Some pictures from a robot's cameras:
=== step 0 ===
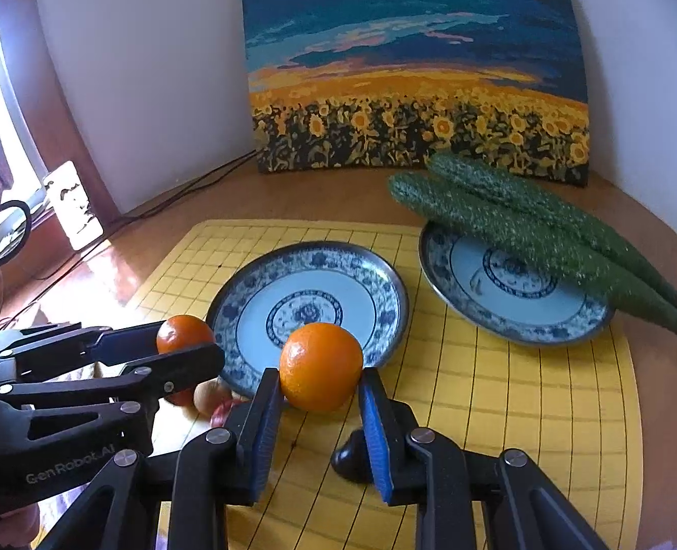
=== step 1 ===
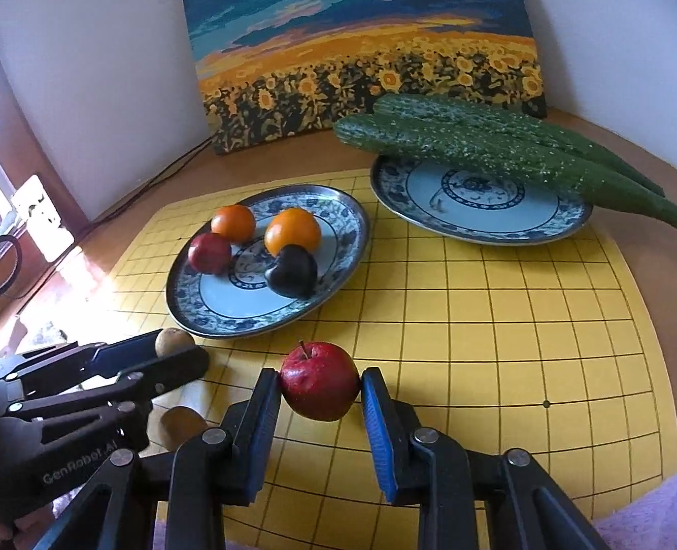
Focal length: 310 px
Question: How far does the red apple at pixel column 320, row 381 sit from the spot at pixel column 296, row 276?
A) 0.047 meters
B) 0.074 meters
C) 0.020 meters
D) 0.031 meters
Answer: B)

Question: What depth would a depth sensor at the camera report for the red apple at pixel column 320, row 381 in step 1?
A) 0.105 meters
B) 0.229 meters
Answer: A)

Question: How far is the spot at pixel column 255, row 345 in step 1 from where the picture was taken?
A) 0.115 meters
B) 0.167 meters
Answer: B)

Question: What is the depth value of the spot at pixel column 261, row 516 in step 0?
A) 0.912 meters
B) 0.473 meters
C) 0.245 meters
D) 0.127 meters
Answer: D)

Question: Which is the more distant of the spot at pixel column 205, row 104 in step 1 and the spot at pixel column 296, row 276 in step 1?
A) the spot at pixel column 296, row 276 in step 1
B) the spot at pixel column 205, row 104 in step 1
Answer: B)

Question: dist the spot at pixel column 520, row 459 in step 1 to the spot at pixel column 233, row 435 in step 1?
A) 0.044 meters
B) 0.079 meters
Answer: B)

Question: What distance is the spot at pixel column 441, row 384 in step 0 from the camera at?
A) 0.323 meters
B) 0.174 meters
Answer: B)

